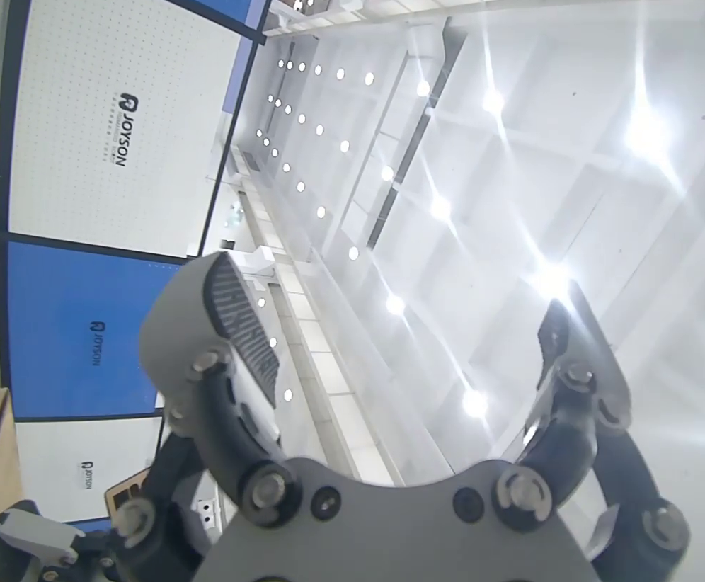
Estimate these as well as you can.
Compute the depth of pixel (171, 262) in camera coordinates. In feet, please. No need to be exact. Tell me briefly.
Answer:
About 8 feet.
Estimate depth: pixel (48, 386). In feet, please. No need to be exact. Tell me briefly.
Answer:
8 feet, roughly.
How far away from the viewer does pixel (181, 192) sit (feet)? No need to be exact. Tell me briefly.
Answer:
Estimated at 7 feet.
what depth is pixel (214, 36) at
In feet, please. No need to be exact. Tell me briefly.
Answer:
About 6 feet.
